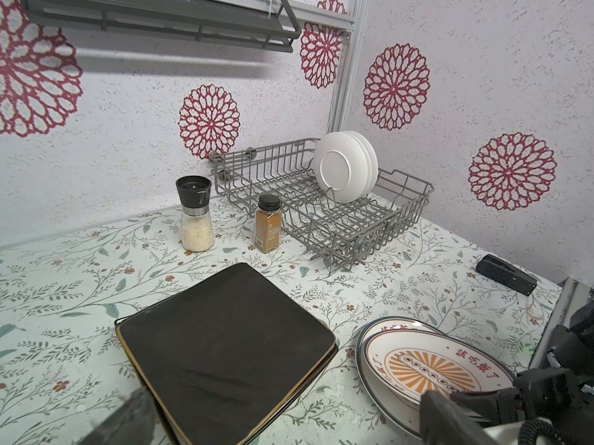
Operator: can u tell if the round white plate located at (x=419, y=361) is left or right of gripper
Tell me briefly.
Robot: The round white plate located at (x=419, y=361)? right.
Operator: if the hand moves 540 millimeters straight ahead, does it still fall short of the round white plate located at (x=419, y=361)
Reply YES or NO.
Robot: NO
